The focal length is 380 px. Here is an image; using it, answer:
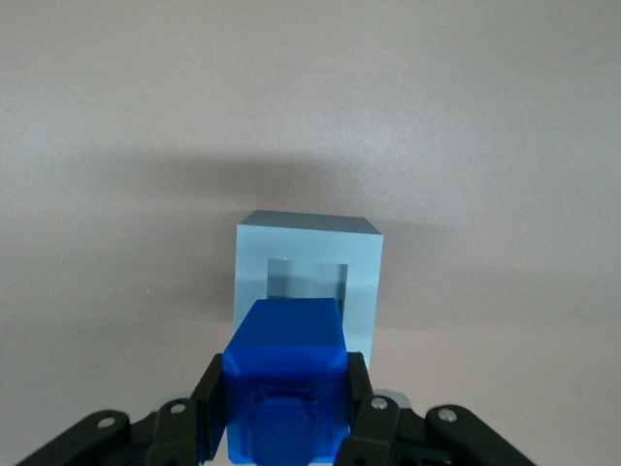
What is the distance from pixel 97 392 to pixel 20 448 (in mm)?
91

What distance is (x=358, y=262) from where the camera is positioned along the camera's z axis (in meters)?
0.241

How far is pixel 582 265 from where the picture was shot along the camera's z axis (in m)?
0.323

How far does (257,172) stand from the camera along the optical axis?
0.998 feet

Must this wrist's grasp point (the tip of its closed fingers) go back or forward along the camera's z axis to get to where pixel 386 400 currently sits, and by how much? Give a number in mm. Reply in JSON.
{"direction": "back", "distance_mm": 50}

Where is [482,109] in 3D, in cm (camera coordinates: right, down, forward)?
(13.5, -10.0, 29.9)

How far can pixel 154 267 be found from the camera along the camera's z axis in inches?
12.44

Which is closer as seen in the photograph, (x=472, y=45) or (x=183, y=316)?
(x=472, y=45)

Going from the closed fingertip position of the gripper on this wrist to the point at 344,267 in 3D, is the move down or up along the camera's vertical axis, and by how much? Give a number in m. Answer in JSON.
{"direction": "up", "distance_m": 0.031}

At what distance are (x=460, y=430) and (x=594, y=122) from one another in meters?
0.317

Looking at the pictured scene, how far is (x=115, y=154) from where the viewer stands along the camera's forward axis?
30.0cm

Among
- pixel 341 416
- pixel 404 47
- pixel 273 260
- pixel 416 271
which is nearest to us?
pixel 341 416

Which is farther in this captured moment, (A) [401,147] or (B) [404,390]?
(B) [404,390]

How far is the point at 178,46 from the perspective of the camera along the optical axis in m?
0.287

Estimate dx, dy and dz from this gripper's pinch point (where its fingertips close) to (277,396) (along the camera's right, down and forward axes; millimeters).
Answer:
(-4, 5, -21)

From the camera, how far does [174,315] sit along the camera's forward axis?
1.061 feet

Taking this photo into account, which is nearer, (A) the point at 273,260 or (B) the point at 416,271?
(A) the point at 273,260

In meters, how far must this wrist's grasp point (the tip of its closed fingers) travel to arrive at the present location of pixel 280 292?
0.100

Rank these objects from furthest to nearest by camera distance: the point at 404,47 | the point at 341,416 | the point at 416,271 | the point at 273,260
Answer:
the point at 416,271, the point at 404,47, the point at 273,260, the point at 341,416

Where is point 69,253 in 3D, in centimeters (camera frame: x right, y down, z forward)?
(-20.7, 1.7, 31.3)

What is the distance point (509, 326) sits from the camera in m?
0.331

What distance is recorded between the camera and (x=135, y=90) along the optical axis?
0.292 meters

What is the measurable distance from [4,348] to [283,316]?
0.299m

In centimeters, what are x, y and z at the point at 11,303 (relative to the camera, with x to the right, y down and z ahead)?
(-26.1, 6.0, 31.9)

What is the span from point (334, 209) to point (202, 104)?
134mm

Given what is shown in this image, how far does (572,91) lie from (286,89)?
230 mm
